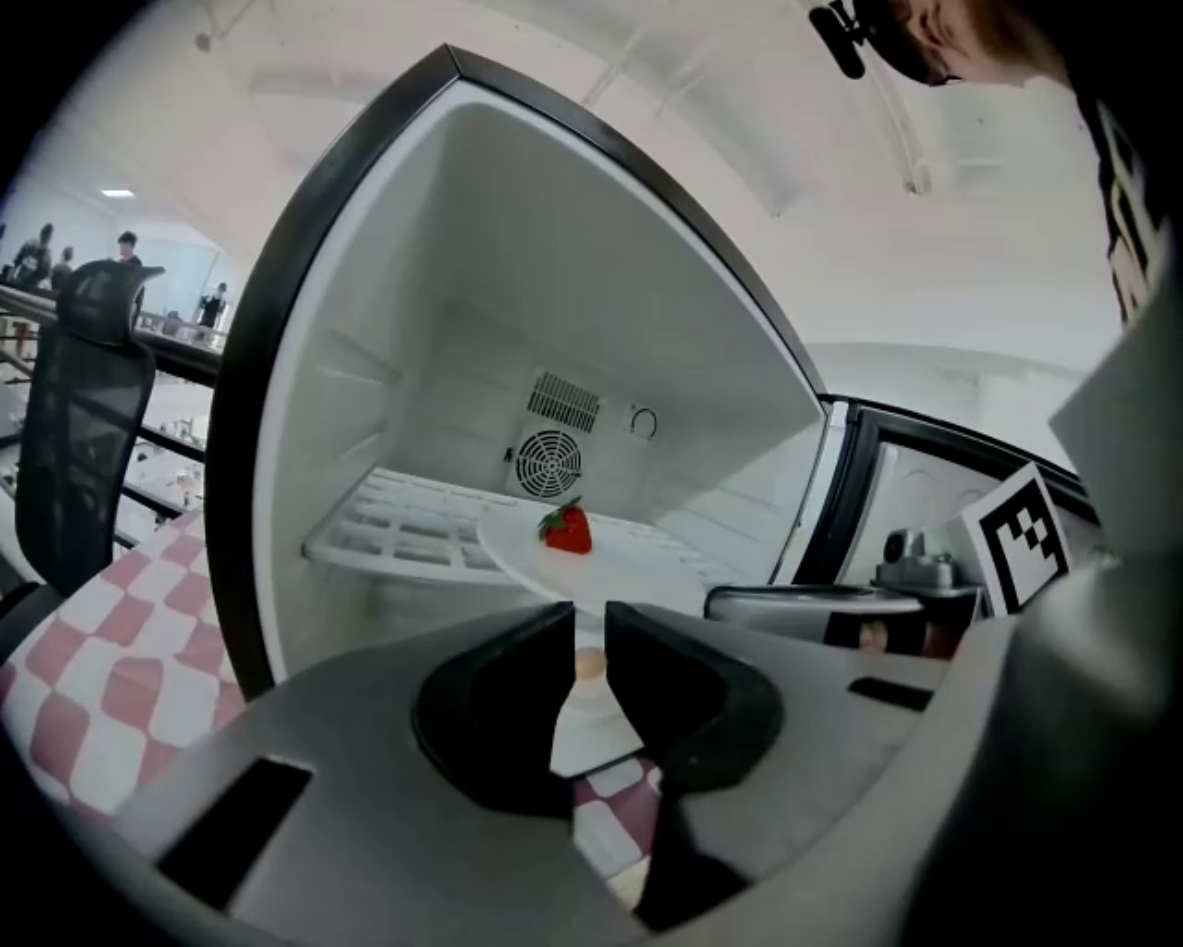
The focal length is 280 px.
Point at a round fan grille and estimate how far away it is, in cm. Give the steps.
Location: (548, 459)
Edge pixels: (548, 431), (548, 496)
Span in pixels = 496 - 431 = 65 px
Real span: about 7.6 cm
Depth = focal length * real span / span in pixels = 280 * 7.6 / 65 = 32.7 cm
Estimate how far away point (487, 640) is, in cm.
6.9
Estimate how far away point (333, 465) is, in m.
0.11
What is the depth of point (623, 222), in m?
0.11
